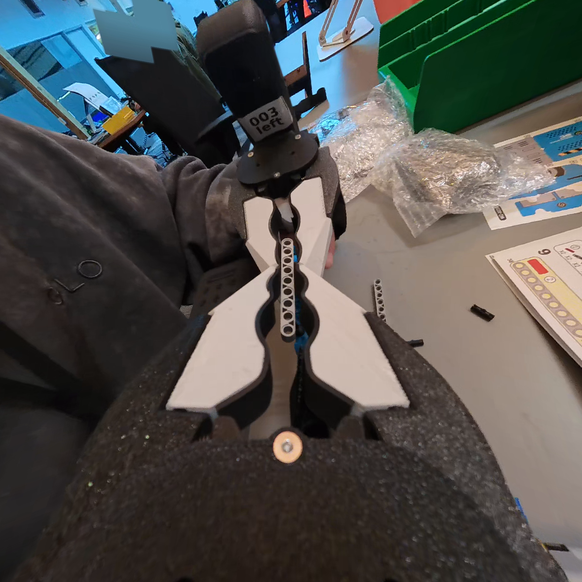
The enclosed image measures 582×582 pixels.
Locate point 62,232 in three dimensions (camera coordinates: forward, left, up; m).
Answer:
(0.275, 0.257, 0.066)

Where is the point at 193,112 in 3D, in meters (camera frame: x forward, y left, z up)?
(1.068, 0.428, 0.782)

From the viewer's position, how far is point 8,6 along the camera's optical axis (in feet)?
11.93

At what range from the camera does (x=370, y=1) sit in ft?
2.83

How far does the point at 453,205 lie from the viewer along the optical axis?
0.23 meters

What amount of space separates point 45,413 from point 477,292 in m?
0.40

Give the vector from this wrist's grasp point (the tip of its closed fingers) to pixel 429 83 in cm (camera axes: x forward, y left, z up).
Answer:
(12.6, -15.9, 22.1)

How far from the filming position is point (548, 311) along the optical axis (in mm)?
177

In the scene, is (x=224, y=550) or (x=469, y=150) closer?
(x=224, y=550)

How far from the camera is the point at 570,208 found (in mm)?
214

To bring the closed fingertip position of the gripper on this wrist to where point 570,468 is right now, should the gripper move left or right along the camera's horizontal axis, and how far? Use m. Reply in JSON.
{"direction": "right", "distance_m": 0.159}

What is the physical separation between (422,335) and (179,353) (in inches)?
7.88

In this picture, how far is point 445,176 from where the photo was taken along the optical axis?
0.24 metres

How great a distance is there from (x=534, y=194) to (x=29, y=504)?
505 mm

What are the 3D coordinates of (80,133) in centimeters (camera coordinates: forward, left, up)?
(396.3, 342.1, 255.5)

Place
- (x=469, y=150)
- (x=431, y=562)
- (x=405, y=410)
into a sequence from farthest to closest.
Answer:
1. (x=469, y=150)
2. (x=405, y=410)
3. (x=431, y=562)

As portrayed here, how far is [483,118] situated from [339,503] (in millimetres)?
447

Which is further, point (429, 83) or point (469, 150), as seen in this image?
point (429, 83)

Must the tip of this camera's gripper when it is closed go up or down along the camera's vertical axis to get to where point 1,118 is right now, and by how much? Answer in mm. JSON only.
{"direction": "up", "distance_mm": 180}

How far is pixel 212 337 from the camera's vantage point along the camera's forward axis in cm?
8.4

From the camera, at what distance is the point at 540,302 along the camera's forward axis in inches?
7.19

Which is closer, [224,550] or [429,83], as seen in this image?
[224,550]

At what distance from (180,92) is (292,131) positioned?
120.2 cm

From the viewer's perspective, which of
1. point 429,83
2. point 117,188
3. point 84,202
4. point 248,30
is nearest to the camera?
point 248,30

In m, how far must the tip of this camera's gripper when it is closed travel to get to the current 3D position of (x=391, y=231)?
0.19

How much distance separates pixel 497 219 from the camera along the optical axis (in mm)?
238

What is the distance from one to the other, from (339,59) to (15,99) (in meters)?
5.84
